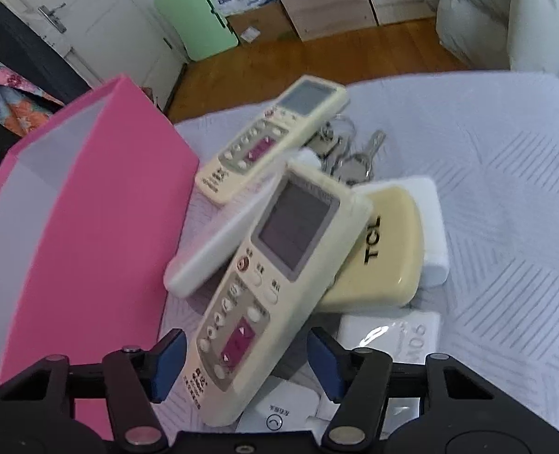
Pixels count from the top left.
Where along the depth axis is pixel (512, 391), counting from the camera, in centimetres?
12.9 centimetres
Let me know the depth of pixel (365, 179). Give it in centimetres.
22.8 centimetres
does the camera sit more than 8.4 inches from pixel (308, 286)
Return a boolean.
false
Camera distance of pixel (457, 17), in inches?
25.3 inches
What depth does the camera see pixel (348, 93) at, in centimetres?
27.2 centimetres
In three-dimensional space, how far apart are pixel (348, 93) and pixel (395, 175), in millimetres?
94 millimetres
